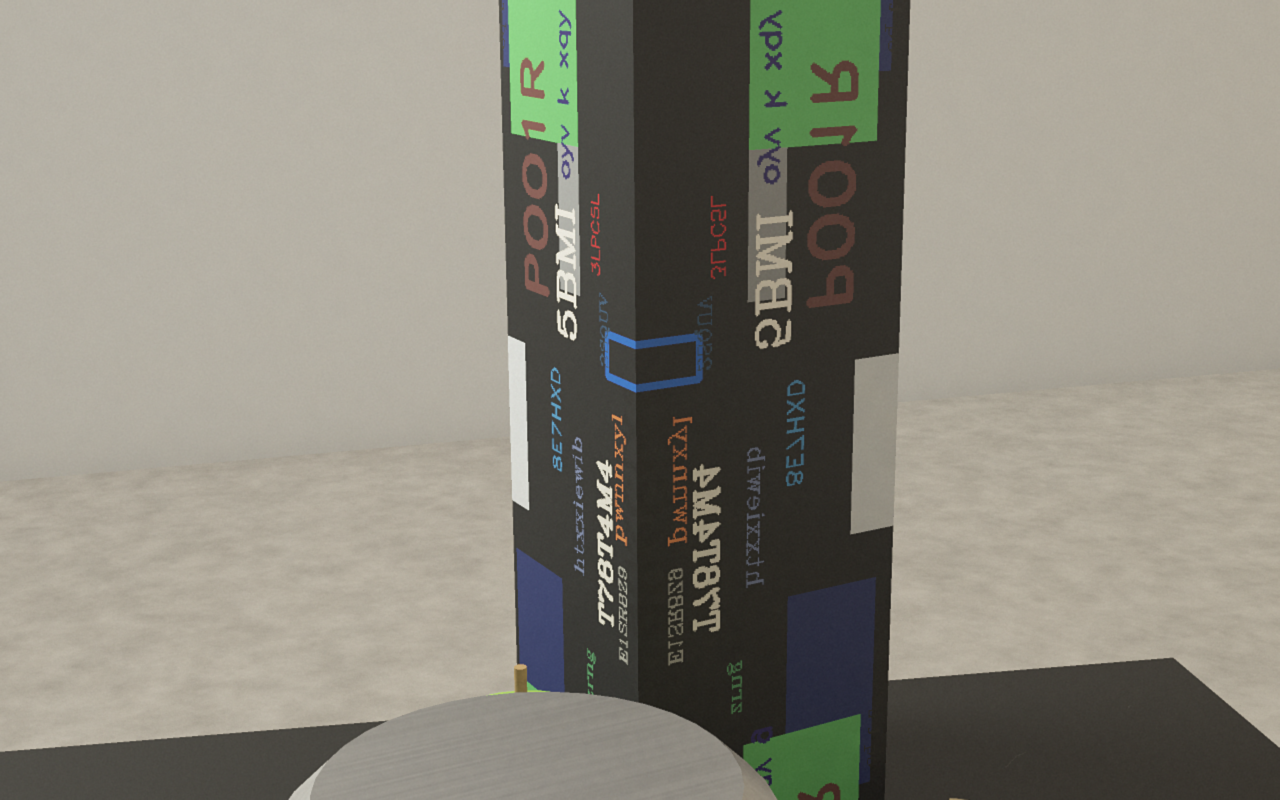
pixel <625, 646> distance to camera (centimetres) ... 40.3
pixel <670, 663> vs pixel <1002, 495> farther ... pixel <1002, 495>
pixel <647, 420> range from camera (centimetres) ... 38.5
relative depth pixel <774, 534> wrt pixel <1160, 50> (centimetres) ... -298.4
